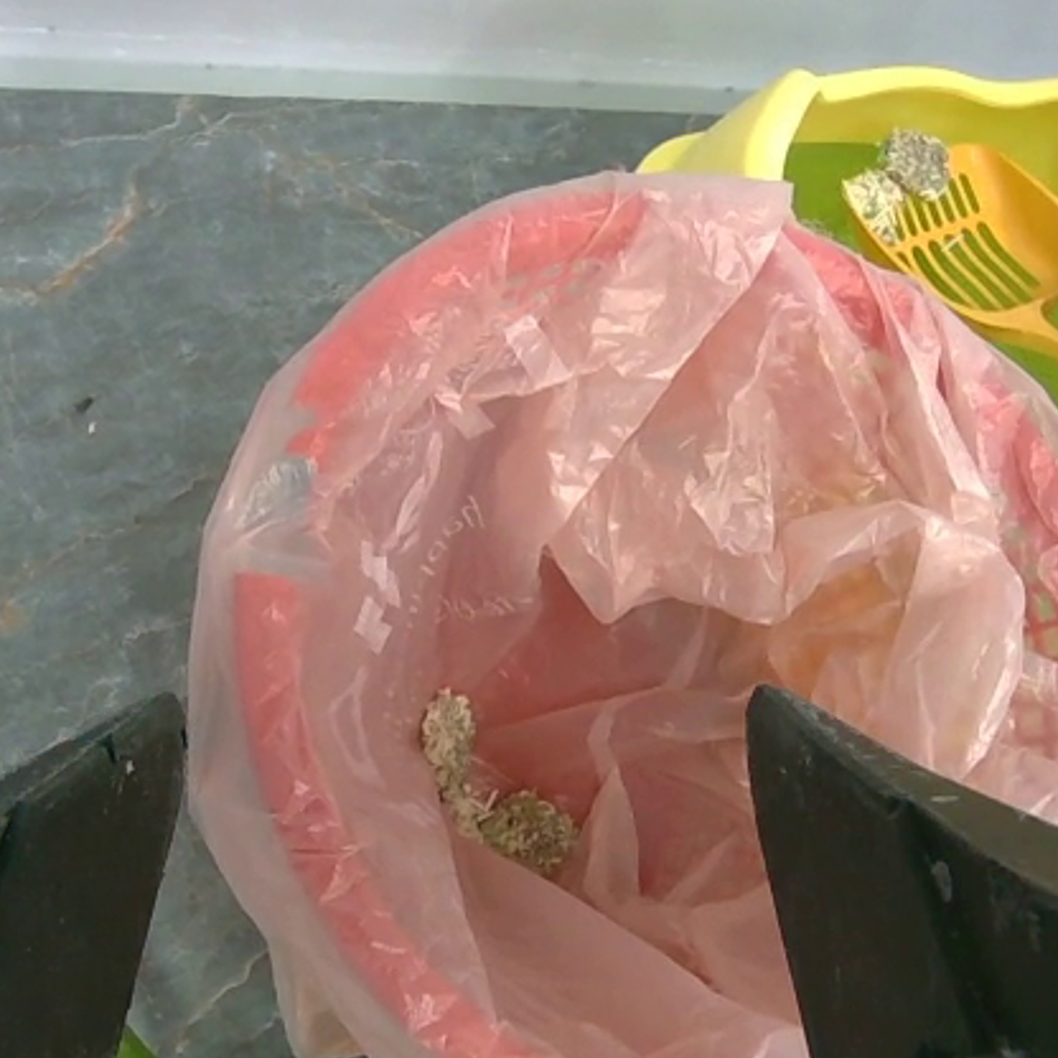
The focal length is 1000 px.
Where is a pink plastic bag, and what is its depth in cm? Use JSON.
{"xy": [632, 459], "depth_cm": 30.2}
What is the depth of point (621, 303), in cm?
28.2
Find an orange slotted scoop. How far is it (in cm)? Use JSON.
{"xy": [995, 245], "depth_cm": 48.4}
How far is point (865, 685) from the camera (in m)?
0.301
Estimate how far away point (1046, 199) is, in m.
0.482
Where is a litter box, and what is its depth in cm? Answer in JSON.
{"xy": [1056, 128], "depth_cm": 49.2}
